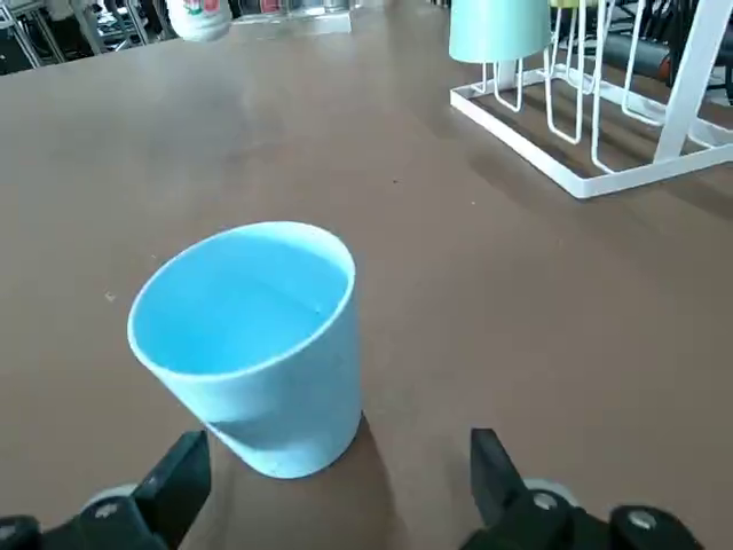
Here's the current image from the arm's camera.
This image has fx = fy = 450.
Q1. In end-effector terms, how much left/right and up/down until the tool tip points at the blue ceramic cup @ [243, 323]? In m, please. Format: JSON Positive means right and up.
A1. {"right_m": -0.046, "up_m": 0.030}

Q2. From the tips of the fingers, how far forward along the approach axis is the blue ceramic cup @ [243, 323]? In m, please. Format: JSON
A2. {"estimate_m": 0.041}

